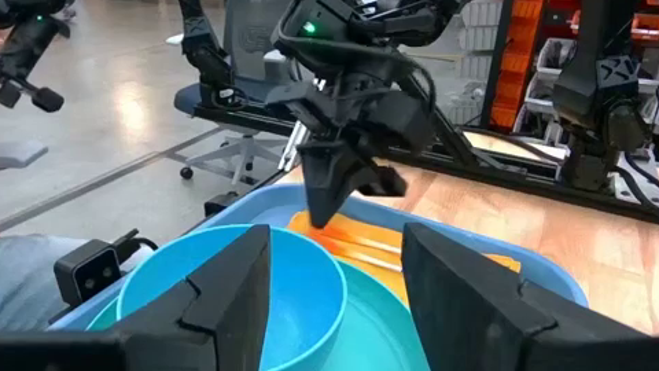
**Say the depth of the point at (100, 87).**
~381.7 centimeters

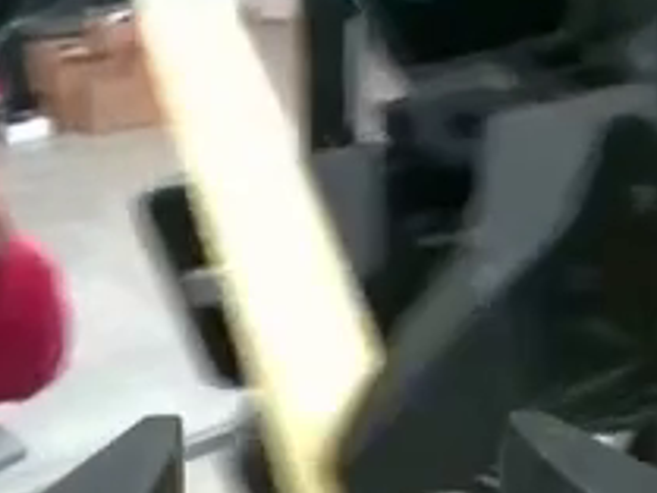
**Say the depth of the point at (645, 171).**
~18.2 centimeters

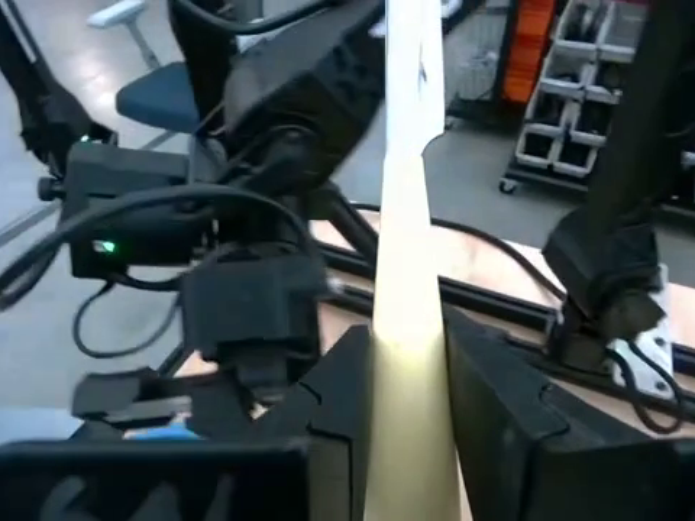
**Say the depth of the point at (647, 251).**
~36.1 centimeters

